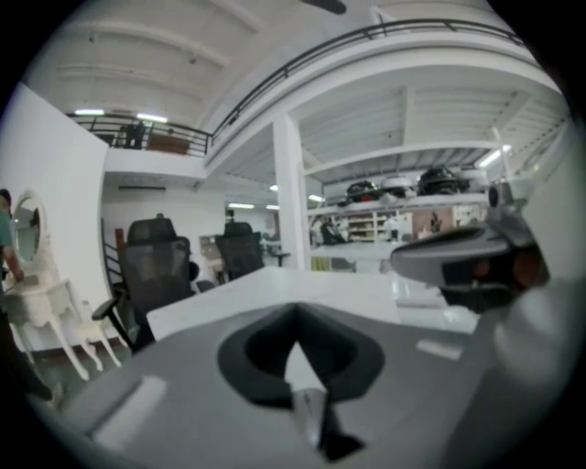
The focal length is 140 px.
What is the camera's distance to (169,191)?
2.88 metres

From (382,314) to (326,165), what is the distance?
4.157ft

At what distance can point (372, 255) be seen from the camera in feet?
3.55

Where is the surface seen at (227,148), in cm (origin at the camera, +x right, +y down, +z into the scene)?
(-117.7, -151.1, 204.9)

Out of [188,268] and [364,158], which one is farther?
[364,158]

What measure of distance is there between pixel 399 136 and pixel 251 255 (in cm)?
324.4

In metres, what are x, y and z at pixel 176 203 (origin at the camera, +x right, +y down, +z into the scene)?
(-3.236, -0.857, 3.047)

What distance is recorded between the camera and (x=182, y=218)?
10.521 feet

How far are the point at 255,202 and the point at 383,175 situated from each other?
4887 mm

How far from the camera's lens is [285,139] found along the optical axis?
1327 millimetres

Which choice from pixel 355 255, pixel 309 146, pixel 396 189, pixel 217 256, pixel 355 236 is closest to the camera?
pixel 396 189

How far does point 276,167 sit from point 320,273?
4.070 ft

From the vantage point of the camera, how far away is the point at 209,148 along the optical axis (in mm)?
2870

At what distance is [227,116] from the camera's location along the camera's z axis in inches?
92.50

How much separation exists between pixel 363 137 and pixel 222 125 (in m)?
3.18

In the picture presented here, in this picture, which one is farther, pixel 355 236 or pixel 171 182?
pixel 355 236

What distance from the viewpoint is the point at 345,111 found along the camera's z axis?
1512mm

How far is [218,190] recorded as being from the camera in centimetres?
408.6

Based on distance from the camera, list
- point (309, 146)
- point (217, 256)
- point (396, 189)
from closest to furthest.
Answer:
point (396, 189), point (309, 146), point (217, 256)

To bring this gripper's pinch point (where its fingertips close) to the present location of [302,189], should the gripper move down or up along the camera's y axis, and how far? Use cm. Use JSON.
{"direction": "up", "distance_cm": 54.0}

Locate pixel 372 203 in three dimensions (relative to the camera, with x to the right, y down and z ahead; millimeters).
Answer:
(617, -251, 1008)

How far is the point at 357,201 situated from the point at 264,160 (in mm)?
2475

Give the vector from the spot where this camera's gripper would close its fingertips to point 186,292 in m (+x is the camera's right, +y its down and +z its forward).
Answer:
(-0.766, 0.349, 0.670)

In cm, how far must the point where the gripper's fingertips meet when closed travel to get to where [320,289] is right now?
44.8

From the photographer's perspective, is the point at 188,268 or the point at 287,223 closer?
the point at 188,268

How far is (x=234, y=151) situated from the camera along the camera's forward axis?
6.428ft

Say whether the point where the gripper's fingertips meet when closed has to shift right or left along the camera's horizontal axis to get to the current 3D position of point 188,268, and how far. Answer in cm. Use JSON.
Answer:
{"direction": "left", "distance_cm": 76.9}
